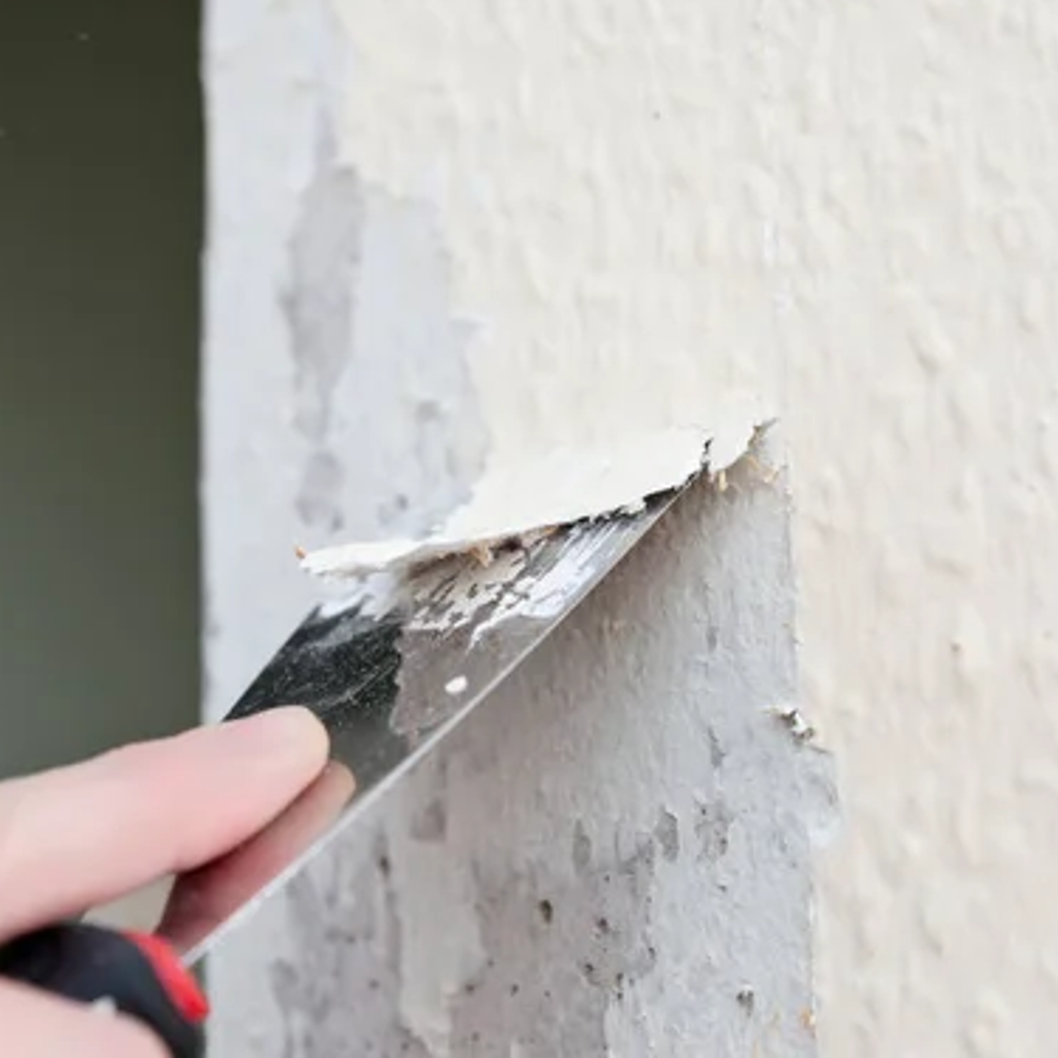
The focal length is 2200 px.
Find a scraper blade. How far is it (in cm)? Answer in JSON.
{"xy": [371, 726], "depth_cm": 25.8}
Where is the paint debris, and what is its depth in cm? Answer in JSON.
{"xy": [560, 492], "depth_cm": 28.2}
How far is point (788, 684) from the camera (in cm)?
26.1
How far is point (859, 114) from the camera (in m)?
0.26
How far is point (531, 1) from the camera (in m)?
0.30
